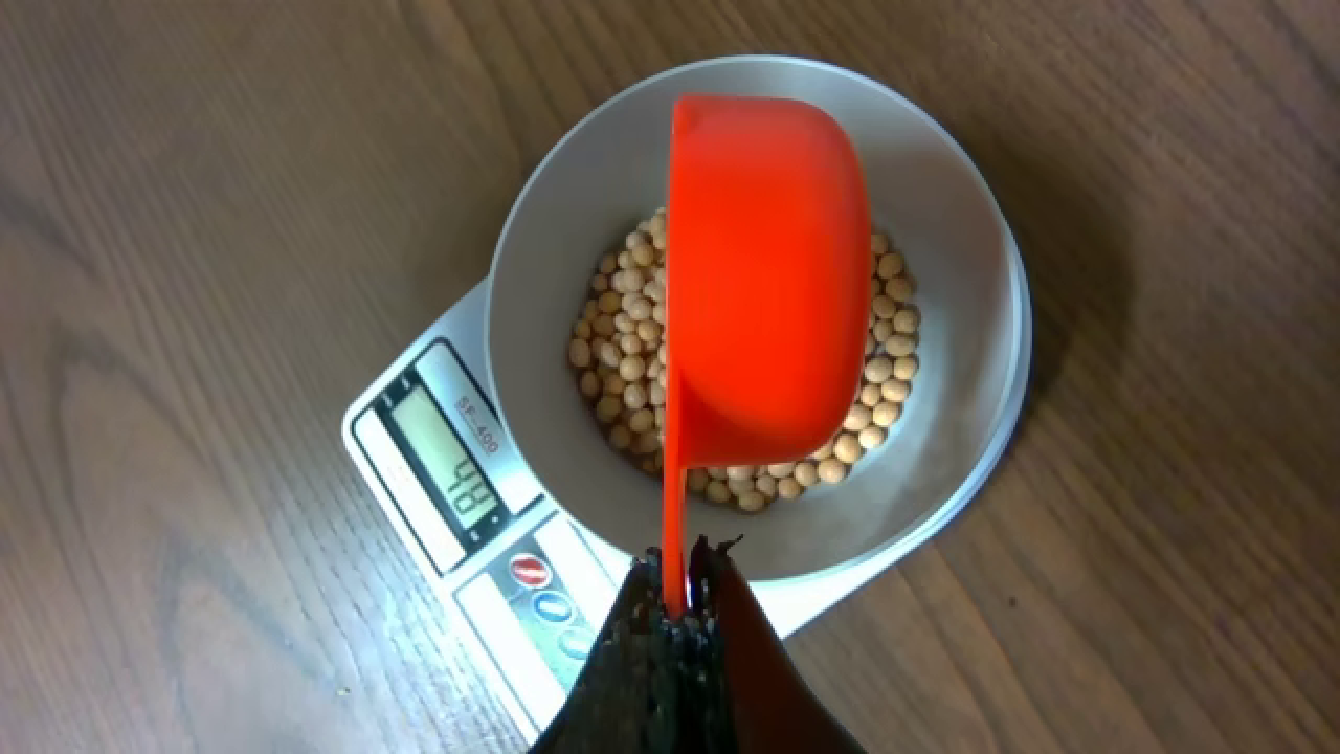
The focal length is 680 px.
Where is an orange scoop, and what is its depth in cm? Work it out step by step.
Pixel: (769, 208)
Endpoints: (667, 356), (862, 359)
Apparent span = √((862 − 667)² + (359 − 356)²) = 195 px
True span ≈ 2.9 cm
Depth = focal length × true span / apparent span = 680 × 2.9 / 195 = 10.1 cm
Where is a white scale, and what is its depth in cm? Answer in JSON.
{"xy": [524, 574], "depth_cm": 22.8}
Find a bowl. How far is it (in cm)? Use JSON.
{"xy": [593, 189], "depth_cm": 17.1}
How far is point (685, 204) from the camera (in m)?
0.096
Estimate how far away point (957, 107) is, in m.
0.221
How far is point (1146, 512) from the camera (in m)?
0.202
